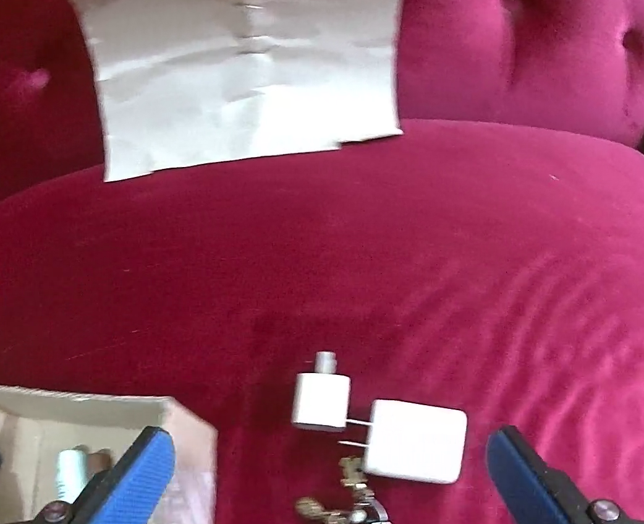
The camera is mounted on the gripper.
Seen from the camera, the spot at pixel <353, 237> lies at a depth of 11.4 inches.
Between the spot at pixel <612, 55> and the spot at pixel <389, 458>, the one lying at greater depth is the spot at pixel <612, 55>.
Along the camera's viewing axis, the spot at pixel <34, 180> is 15.8 inches out.
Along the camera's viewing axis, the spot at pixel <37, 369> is 9.5 inches out.
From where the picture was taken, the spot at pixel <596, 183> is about 12.7 inches away.
